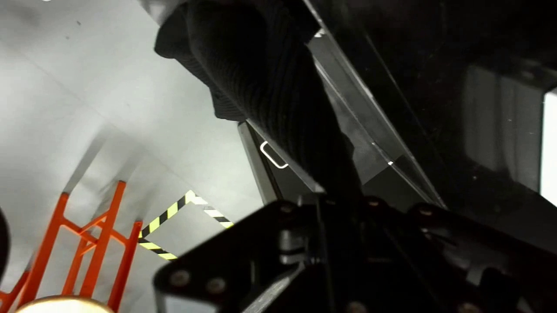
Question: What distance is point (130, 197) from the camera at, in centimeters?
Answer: About 174.3 centimeters from the camera.

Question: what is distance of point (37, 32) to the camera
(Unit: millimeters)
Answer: I'd say 1254 millimeters.

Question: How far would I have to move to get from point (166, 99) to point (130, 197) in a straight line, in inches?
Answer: Straight line: 24.0 inches.

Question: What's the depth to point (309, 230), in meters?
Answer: Maybe 0.122 meters.

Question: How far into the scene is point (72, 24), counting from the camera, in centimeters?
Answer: It's 126.8 centimeters away.

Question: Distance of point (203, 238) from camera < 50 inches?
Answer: No.

